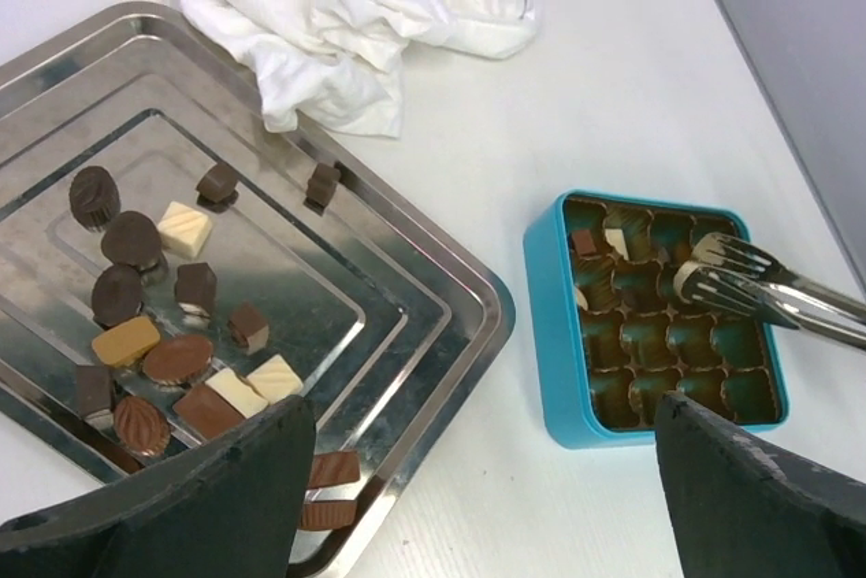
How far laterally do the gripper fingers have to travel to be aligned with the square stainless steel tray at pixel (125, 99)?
left: 23.6 centimetres
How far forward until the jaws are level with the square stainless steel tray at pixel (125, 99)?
28.2 centimetres
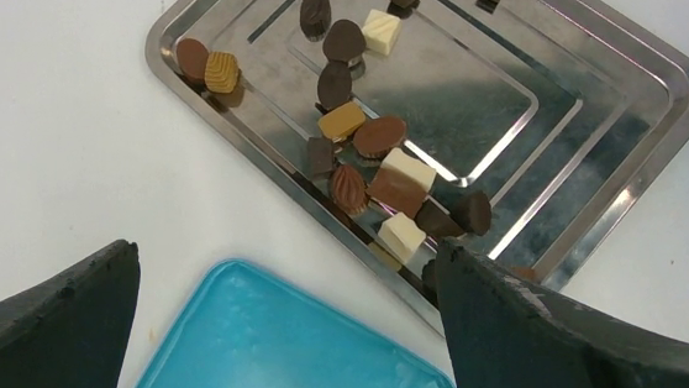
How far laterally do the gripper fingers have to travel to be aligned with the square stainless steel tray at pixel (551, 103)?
right: 18.7 centimetres
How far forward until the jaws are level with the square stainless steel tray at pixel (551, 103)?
20.1 centimetres
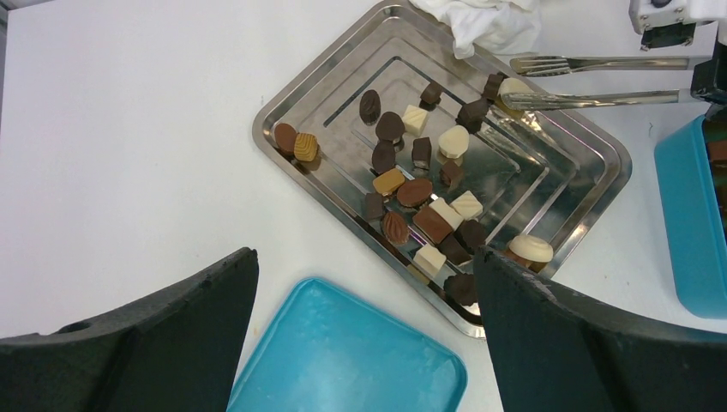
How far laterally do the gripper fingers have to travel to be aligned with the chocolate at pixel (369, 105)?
right: 0.4 centimetres
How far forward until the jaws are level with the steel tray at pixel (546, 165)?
20.1 centimetres
